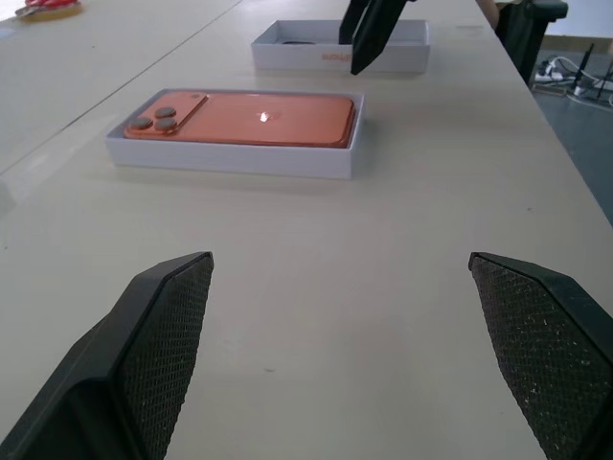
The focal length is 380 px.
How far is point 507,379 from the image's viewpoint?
3.37 inches

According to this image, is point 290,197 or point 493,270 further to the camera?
point 290,197

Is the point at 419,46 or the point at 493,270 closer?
the point at 493,270

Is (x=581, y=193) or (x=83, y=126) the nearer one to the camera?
(x=581, y=193)

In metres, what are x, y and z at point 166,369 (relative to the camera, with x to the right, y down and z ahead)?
(-0.027, 0.026, 0.070)

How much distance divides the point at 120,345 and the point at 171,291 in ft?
0.055

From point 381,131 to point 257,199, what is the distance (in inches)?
4.62

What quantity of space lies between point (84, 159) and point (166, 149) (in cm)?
8.3

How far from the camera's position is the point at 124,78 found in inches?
16.20

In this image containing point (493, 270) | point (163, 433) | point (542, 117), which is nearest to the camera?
point (163, 433)

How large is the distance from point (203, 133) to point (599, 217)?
245mm

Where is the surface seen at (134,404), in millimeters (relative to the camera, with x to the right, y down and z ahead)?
(-28, 28, 60)

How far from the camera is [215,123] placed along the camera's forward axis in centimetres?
26.8

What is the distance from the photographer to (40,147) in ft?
1.012

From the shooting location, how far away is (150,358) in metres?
0.064

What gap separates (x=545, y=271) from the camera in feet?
0.257

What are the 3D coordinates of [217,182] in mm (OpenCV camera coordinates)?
(-61, -32, 254)

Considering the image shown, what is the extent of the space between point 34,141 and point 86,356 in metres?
0.339

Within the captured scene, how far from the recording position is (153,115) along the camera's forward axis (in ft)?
0.919

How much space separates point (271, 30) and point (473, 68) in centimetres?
22.6

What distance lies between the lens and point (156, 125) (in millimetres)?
263

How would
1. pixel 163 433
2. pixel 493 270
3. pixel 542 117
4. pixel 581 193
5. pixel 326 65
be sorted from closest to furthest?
pixel 163 433, pixel 493 270, pixel 581 193, pixel 542 117, pixel 326 65

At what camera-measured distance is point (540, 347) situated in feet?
0.239
